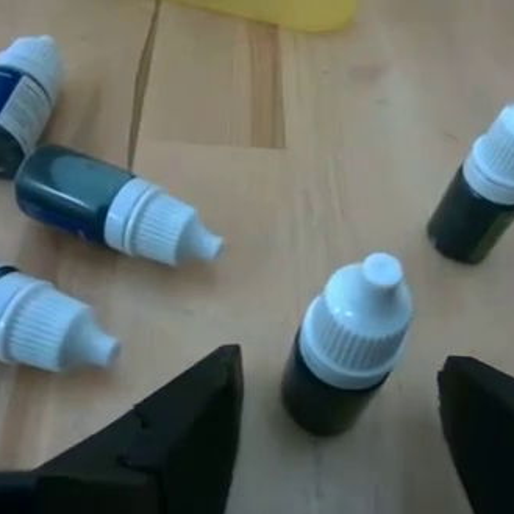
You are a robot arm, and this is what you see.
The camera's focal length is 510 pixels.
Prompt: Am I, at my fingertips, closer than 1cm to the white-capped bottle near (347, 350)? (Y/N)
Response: N

